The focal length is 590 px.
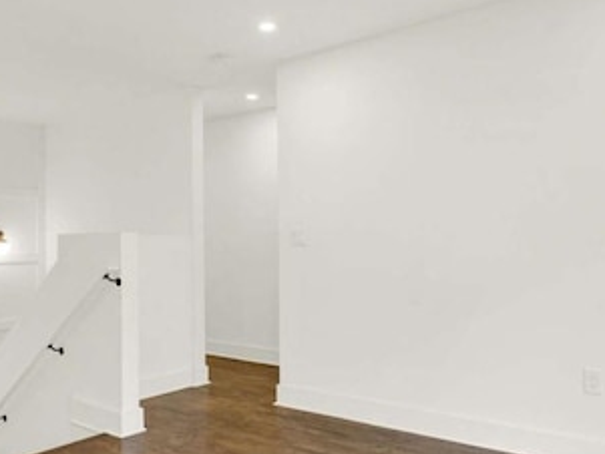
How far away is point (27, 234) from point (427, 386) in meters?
5.19

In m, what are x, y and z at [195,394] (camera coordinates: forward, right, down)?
(4.99, -0.93, 1.45)

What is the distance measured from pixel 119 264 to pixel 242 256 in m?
2.82

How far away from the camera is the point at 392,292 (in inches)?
161

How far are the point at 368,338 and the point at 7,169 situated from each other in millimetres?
4904

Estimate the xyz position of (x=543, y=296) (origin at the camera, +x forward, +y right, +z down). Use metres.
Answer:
(3.51, 1.42, 0.41)

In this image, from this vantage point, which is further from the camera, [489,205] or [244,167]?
[244,167]

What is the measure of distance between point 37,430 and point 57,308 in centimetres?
128

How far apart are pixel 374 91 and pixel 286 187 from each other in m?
1.03

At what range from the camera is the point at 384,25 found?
404 centimetres

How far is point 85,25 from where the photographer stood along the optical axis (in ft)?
12.9

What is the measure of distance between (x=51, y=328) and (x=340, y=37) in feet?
10.1

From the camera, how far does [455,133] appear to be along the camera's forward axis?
3.88m

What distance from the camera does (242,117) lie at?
6.74 meters

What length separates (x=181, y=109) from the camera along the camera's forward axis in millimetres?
5521

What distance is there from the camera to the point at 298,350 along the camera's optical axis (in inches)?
180

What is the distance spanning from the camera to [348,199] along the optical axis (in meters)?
4.35

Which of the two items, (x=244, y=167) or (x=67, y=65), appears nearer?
(x=67, y=65)

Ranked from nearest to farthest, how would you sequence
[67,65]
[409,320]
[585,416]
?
[585,416]
[409,320]
[67,65]

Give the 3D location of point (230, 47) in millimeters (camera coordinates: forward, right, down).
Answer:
(4400, -547, -1335)

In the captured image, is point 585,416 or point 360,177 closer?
point 585,416

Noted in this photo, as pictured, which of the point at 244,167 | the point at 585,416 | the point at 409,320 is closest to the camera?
the point at 585,416

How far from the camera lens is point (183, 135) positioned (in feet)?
18.0
